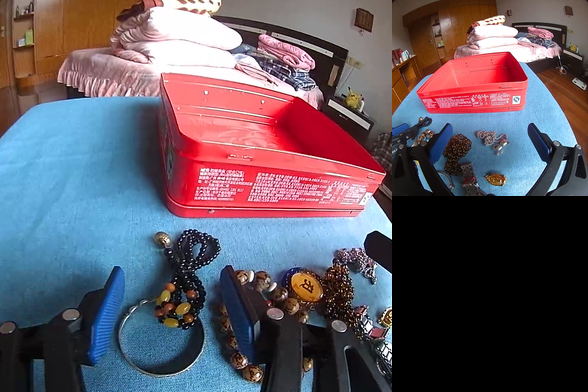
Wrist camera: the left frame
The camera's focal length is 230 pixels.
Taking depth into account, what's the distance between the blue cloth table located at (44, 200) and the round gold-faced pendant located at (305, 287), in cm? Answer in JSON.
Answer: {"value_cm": 22.2}
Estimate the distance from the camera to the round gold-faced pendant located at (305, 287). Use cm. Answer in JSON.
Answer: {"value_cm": 14.1}
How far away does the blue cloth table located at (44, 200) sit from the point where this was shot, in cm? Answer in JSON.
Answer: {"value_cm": 16.7}
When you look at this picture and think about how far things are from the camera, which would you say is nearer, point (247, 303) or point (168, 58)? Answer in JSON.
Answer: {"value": "point (247, 303)"}
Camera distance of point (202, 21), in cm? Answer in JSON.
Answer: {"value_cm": 95.5}
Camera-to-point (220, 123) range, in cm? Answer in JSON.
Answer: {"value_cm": 34.2}
